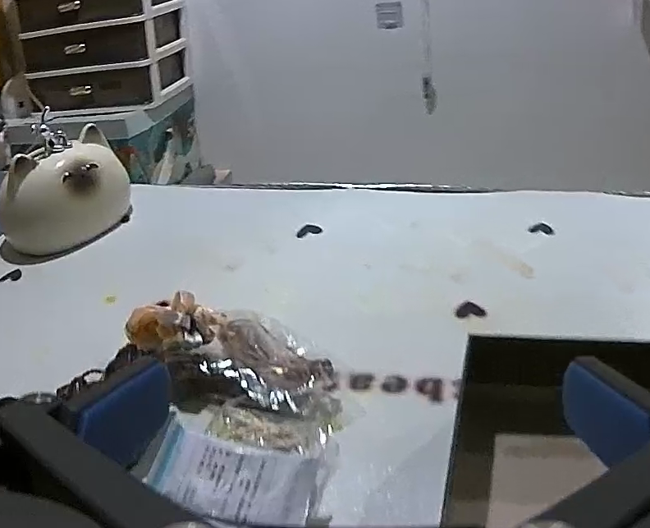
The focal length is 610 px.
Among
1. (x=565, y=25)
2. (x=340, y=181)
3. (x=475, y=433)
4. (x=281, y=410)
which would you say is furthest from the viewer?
(x=340, y=181)

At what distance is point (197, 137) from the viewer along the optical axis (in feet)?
4.720

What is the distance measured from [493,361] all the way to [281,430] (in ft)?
0.508

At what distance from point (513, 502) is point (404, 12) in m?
1.088

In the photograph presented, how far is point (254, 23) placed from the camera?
50.45 inches

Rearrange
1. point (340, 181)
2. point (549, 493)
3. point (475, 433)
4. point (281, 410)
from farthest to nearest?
point (340, 181) > point (281, 410) > point (475, 433) > point (549, 493)

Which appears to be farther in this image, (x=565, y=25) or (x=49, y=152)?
(x=565, y=25)

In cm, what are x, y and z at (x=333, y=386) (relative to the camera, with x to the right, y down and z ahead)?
(0.6, 9.5, 46.6)

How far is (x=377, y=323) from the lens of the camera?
53.1 centimetres

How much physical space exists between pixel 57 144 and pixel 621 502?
2.422ft

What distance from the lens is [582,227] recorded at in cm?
63.5

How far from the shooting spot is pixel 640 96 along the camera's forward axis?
1160mm

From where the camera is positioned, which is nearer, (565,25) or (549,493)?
(549,493)

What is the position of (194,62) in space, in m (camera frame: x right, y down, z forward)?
(-0.311, -0.465, 1.356)

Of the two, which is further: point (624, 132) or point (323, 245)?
point (624, 132)

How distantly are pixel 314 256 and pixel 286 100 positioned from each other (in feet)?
2.669

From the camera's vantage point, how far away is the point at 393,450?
15.86 inches

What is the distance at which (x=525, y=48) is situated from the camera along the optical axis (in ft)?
3.852

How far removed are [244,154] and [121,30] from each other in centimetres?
44.1

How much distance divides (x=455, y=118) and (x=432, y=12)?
0.785 ft

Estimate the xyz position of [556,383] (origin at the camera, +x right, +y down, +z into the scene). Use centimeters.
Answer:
(15.6, 8.4, 39.1)

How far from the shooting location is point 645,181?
4.108 feet

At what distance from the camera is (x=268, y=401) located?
0.439 m
